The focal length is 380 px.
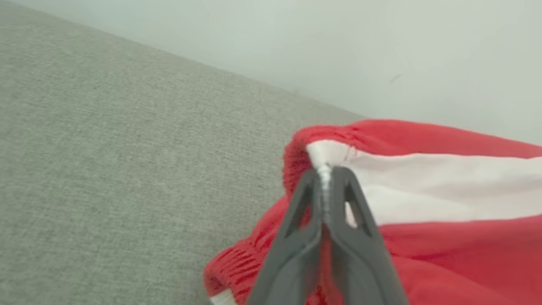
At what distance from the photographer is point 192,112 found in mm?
271

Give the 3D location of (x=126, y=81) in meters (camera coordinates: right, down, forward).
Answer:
(-0.098, -0.049, 0.278)

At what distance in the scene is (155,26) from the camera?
0.48 metres

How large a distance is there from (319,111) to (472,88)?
30.2 centimetres

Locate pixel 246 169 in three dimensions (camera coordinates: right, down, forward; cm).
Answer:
(-1.4, 1.1, 23.8)

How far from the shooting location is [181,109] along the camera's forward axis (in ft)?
0.88

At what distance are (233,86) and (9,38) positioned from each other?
15.7 cm

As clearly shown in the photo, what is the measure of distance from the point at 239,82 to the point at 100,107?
0.14m

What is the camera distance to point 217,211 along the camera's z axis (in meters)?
0.20

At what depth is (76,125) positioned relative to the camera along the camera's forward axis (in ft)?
0.73

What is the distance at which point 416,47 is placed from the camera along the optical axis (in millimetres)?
492

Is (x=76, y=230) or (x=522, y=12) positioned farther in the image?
(x=522, y=12)

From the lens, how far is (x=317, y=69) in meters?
0.51

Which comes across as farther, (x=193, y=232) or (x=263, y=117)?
(x=263, y=117)

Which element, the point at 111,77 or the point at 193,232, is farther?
the point at 111,77

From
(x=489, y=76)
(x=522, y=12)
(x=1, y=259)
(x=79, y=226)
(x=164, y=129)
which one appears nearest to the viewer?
(x=1, y=259)

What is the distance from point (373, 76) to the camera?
0.52m

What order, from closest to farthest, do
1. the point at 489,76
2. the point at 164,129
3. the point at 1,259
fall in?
the point at 1,259
the point at 164,129
the point at 489,76

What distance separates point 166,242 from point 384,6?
0.41 meters

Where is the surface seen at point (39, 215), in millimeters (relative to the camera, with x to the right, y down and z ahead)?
(-97, 27, 171)

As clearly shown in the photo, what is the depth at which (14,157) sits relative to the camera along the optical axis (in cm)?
19.1

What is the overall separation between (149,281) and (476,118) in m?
0.54

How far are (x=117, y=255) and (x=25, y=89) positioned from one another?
0.420ft
